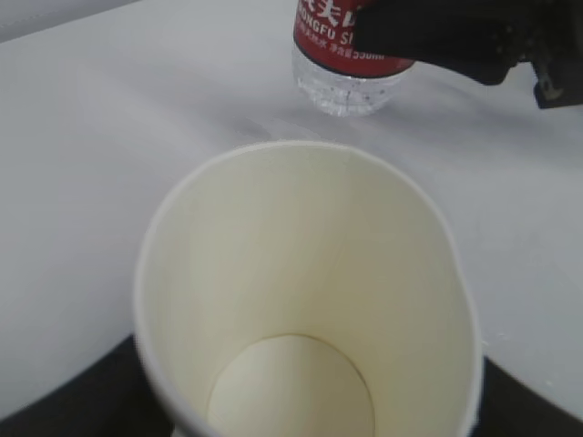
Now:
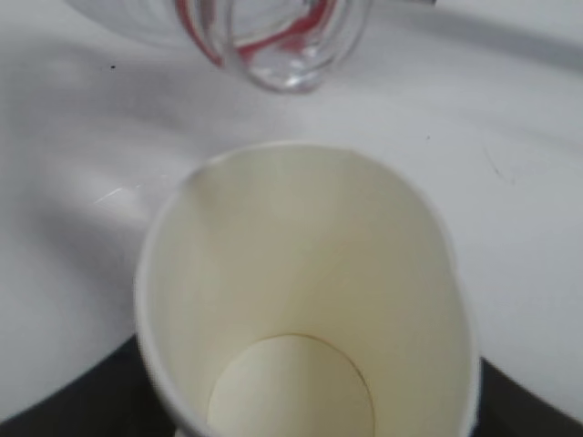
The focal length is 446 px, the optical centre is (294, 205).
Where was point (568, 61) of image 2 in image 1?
out of view
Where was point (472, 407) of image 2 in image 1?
on the gripper
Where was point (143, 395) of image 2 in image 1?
on the gripper
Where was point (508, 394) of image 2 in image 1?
on the gripper
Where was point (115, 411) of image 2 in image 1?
on the gripper
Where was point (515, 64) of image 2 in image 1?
out of view
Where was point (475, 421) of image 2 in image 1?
on the gripper
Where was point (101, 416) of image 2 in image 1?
on the gripper
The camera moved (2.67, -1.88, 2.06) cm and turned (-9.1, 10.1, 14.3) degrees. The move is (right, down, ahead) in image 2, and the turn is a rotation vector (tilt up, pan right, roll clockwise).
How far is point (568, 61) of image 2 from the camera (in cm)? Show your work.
In image 1: out of view, so can't triangulate
Depth: about 34.3 cm
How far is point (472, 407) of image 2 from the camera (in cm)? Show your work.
In image 1: it moves with the camera, so can't triangulate
Depth: about 7.3 cm
